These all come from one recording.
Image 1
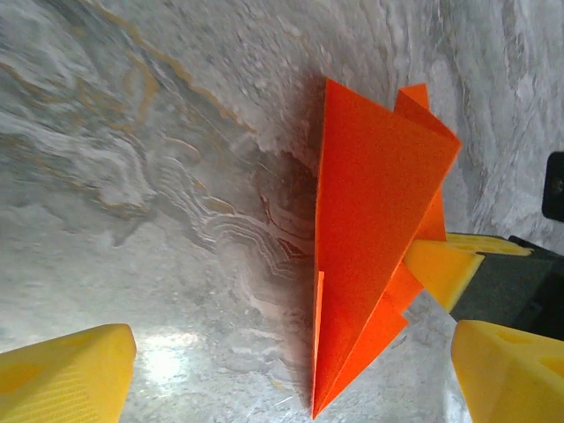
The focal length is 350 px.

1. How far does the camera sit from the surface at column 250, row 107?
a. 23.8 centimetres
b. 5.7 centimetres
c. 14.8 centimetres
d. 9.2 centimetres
c
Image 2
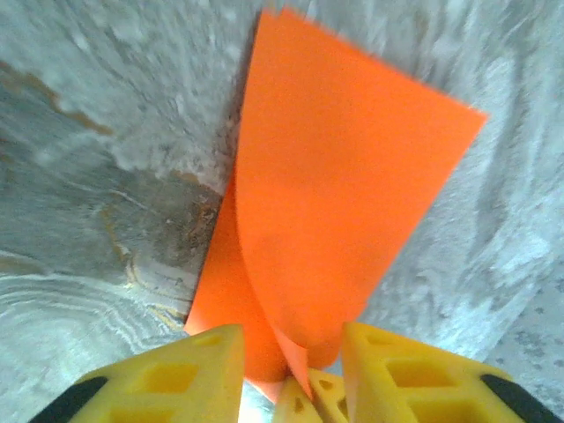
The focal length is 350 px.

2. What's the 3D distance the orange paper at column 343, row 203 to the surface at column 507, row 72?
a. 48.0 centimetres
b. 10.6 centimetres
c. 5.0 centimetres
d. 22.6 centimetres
b
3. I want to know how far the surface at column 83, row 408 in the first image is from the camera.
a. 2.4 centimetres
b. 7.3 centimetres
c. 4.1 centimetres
b
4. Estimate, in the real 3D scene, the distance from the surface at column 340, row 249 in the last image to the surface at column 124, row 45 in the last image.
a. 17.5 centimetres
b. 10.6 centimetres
b
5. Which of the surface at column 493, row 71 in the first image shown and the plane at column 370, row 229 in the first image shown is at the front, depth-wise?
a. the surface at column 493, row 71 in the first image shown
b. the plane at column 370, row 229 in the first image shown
b
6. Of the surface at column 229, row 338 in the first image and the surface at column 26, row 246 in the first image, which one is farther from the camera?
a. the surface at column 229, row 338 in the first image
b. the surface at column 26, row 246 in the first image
a
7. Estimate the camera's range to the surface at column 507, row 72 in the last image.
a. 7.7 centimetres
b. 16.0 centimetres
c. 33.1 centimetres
b
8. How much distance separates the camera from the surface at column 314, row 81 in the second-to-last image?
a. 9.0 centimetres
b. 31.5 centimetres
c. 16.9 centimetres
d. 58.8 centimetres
c
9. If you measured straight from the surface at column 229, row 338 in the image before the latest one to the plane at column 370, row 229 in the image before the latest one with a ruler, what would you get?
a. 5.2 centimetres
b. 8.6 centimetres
b
